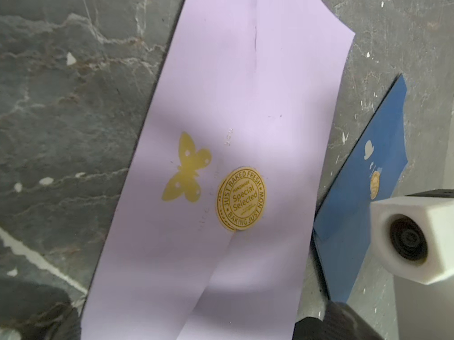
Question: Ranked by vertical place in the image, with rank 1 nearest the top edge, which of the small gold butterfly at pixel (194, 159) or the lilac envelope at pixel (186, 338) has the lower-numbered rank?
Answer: the small gold butterfly

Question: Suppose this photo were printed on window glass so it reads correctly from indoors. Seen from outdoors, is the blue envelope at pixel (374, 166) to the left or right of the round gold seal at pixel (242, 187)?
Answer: left

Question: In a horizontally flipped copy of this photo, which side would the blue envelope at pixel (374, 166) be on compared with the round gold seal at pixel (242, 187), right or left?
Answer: left

